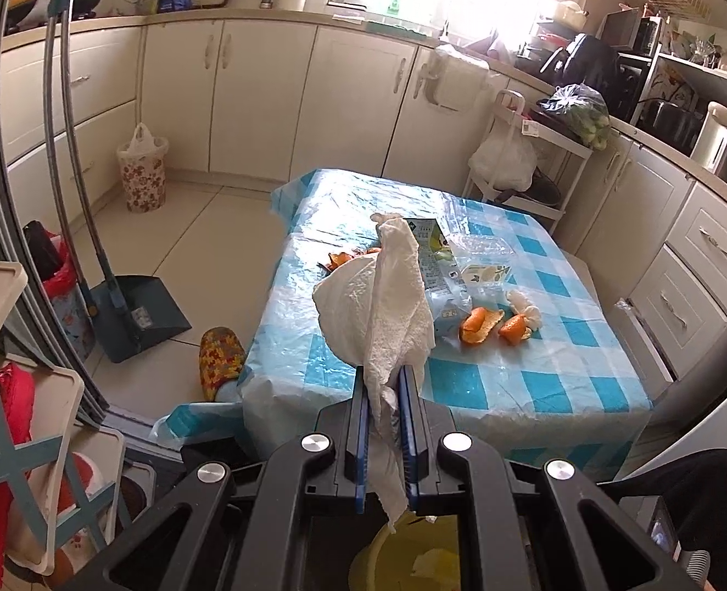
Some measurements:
The camera sees the table at (547, 380) at a depth of 0.324 m.
Of the paper towel at (376, 308) and the spot at pixel (199, 160), nearest the camera position is the paper towel at (376, 308).
From the viewpoint of this photo, the spot at pixel (118, 464) is 0.352 m away.
The actual distance between the spot at pixel (321, 55) and the spot at pixel (167, 196) is close to 0.835 m.
